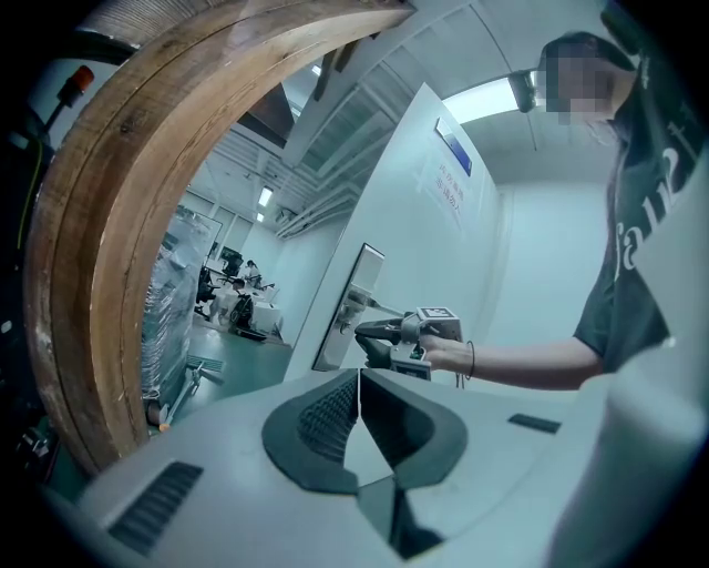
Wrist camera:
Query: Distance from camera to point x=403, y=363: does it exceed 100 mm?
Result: Yep.
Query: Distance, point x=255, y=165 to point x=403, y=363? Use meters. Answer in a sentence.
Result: A string stretched from point x=255, y=165 to point x=403, y=363 would measure 3.645 m.
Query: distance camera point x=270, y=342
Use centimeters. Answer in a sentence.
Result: Measured from the camera, point x=270, y=342 is 257.3 cm away.
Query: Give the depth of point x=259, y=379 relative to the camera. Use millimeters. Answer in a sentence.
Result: The estimated depth of point x=259, y=379 from the camera is 1368 mm.
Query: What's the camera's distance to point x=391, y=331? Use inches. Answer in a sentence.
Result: Looking through the camera, point x=391, y=331 is about 12.2 in away.
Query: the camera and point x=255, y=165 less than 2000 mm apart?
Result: Nope.
